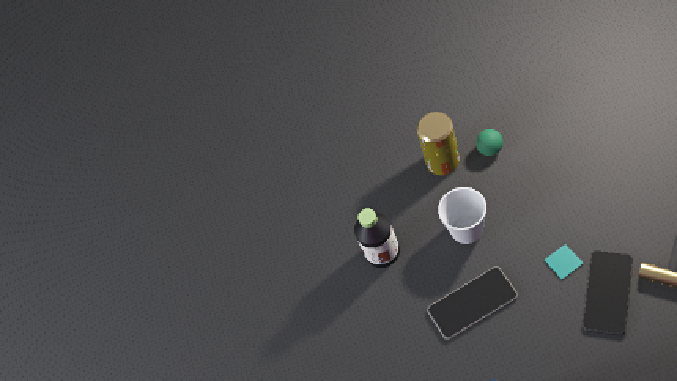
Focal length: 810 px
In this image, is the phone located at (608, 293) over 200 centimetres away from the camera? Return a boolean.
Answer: False
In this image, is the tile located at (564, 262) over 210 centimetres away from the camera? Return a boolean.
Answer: False
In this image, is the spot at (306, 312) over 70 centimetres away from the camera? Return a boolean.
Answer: True
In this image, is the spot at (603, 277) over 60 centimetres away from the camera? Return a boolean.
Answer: True
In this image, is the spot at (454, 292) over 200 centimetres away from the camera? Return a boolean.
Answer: False
